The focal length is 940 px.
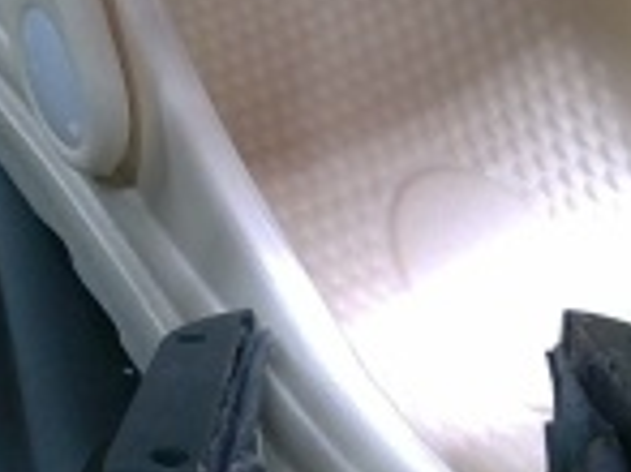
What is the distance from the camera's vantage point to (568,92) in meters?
0.15

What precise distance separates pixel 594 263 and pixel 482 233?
1.6cm

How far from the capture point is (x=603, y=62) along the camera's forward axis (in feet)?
0.49

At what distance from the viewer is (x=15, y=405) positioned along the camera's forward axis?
0.479 feet

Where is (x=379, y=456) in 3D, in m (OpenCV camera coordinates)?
(0.006, 0.021, 0.088)

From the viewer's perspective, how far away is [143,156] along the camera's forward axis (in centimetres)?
10.4

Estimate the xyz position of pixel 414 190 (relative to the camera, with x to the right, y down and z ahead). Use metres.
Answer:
(0.015, -0.006, 0.141)

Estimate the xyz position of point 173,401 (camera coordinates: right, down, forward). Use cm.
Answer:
(-1.2, 1.4, 7.9)

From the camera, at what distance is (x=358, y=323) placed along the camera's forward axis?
12.5 centimetres

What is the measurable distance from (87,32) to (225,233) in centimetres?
2.6

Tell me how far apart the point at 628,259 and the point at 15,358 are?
96 millimetres

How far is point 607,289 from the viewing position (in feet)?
0.42

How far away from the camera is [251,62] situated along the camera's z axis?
154 millimetres

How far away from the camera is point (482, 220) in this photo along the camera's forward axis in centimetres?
13.7

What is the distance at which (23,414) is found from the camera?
0.14 metres

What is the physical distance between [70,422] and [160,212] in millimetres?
55
